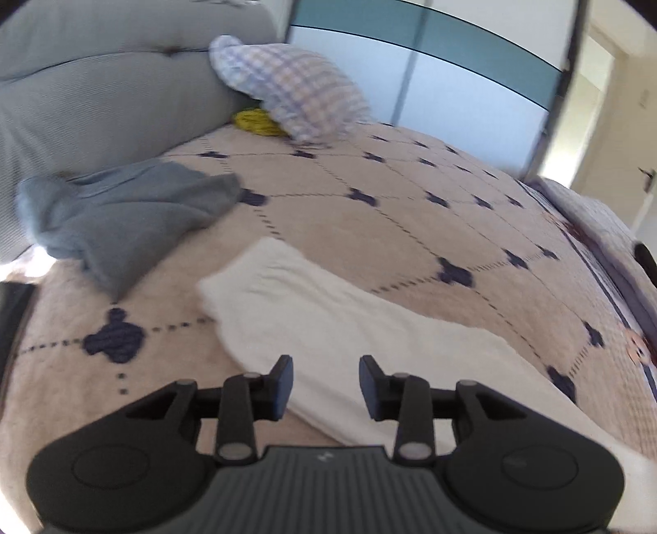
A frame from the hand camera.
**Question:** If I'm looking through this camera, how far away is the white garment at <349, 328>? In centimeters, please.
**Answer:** 27.4

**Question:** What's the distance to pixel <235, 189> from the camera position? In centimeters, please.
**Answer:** 40.9

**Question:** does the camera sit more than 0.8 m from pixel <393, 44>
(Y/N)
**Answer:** Y

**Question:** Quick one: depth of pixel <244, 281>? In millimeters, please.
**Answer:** 269

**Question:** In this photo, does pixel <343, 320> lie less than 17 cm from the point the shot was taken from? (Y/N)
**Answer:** N

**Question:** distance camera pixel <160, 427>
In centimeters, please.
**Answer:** 6.3

